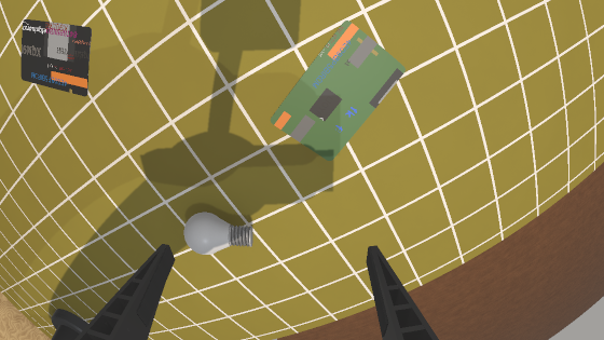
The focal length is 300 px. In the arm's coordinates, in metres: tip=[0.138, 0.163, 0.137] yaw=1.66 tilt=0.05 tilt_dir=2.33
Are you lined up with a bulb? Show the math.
Bulb: at (215, 234)
Going straight down, the gripper lands at: (275, 158)
Error right in the image: about -0.047 m
Error up in the image: about -0.048 m
Image right, in the arm's axes = (cos(yaw), sin(yaw)) = (cos(1.66), sin(1.66)) = (-0.089, 0.996)
Image up, in the arm's axes = (-sin(yaw), cos(yaw)) = (-0.996, -0.089)
Move = error right * image right + error up * image up = -0.047 * (-0.089, 0.996) + (-0.048) * (-0.996, -0.089) = (0.052, -0.043) m
Goal = tip + move = (0.138, 0.163) + (0.052, -0.043) = (0.190, 0.120) m
Distance to move = sqrt(0.052^2 + (-0.043)^2) = 0.067 m
Lined up (within 0.02 m)? 0.067 >= 0.02, so no
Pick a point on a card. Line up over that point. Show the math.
Card: at (338, 92)
Going straight down, the gripper lands at: (275, 158)
Error right in the image: about 0.044 m
Error up in the image: about 0.048 m
Image right, in the arm's axes = (cos(yaw), sin(yaw)) = (cos(1.66), sin(1.66)) = (-0.089, 0.996)
Image up, in the arm's axes = (-sin(yaw), cos(yaw)) = (-0.996, -0.089)
Move = error right * image right + error up * image up = 0.044 * (-0.089, 0.996) + 0.048 * (-0.996, -0.089) = (-0.052, 0.040) m
Goal = tip + move = (0.138, 0.163) + (-0.052, 0.040) = (0.086, 0.203) m
Distance to move = sqrt((-0.052)^2 + 0.040^2) = 0.066 m
Lined up to begin with (within 0.02 m)? 0.066 >= 0.02, so no
